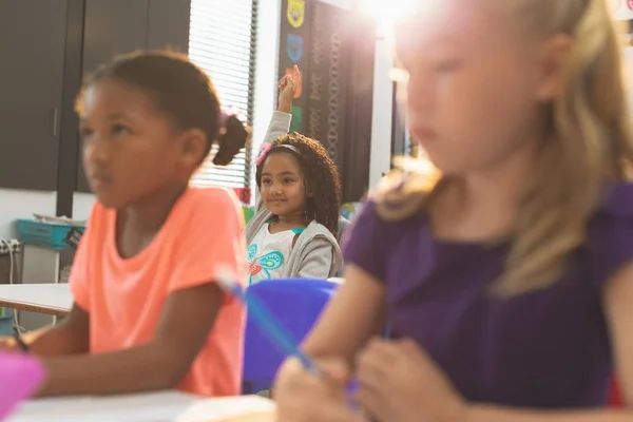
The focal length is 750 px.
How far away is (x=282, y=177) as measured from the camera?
8.29 feet

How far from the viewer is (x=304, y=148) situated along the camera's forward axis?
2602 mm

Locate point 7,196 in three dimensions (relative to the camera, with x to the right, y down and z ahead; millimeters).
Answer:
(-1739, -80, 4211)

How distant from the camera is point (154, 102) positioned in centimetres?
88

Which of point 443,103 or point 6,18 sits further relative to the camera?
point 6,18

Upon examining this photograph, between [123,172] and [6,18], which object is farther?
[6,18]

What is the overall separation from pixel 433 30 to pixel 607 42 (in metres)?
0.15

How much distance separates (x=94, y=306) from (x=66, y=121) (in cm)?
368

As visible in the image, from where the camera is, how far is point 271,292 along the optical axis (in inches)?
49.8

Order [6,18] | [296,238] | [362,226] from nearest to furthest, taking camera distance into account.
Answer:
[362,226]
[296,238]
[6,18]

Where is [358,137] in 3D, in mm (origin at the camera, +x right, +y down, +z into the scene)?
(362, -637, 6496)

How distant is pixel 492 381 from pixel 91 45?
14.0ft

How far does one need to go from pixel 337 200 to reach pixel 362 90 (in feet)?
13.3

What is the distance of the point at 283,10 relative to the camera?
5762 mm

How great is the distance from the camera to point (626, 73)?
64 centimetres

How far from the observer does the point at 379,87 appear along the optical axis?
6.73 metres

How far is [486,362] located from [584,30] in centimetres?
29

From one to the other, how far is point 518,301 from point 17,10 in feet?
13.4

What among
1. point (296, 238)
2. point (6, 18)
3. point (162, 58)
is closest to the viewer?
point (162, 58)

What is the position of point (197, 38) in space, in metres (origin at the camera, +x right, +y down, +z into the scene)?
(-0.84, -1.22, 5.30)

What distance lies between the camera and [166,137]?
885mm

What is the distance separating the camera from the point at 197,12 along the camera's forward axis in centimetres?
527
